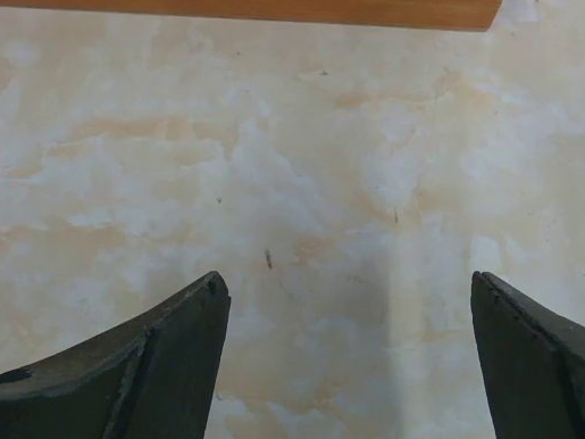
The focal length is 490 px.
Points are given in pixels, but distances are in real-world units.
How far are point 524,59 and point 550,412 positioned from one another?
190 millimetres

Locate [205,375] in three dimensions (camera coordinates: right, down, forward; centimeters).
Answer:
(-2.2, 4.0, 12.9)

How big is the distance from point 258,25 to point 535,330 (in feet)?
0.659

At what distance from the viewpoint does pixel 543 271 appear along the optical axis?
0.630 feet

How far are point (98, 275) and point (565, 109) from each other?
21.7 cm

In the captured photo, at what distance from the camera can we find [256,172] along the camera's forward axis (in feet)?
0.714

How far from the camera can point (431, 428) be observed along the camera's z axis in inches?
7.02

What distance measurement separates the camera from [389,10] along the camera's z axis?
226 millimetres

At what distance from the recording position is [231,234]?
0.210 m

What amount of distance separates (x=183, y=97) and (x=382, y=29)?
0.100 meters

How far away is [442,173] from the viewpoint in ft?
0.686

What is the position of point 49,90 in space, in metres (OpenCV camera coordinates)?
(-0.112, -0.060, 0.241)

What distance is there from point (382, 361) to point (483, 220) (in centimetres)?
7.3

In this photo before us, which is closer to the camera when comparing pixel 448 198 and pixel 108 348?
pixel 108 348

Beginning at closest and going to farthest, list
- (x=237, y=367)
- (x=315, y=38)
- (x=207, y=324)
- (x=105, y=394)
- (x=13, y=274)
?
(x=105, y=394), (x=207, y=324), (x=237, y=367), (x=13, y=274), (x=315, y=38)

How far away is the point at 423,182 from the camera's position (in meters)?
0.209

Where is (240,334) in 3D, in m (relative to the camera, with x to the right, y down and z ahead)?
(-0.020, 0.045, 0.196)

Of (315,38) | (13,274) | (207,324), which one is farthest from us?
(315,38)

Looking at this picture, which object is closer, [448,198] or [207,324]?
[207,324]

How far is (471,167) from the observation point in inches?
8.22

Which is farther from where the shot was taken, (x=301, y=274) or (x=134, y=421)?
(x=301, y=274)

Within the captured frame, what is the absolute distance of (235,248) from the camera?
0.682 ft

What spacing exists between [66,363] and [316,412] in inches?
4.65
